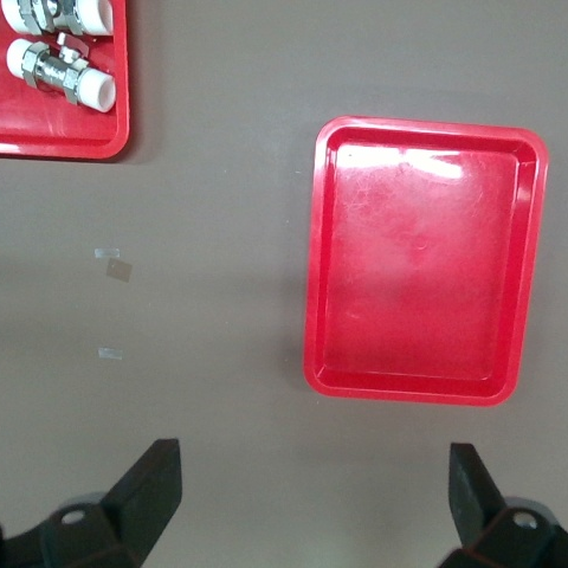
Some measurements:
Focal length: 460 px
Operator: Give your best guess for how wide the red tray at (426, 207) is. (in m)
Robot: ~0.262 m
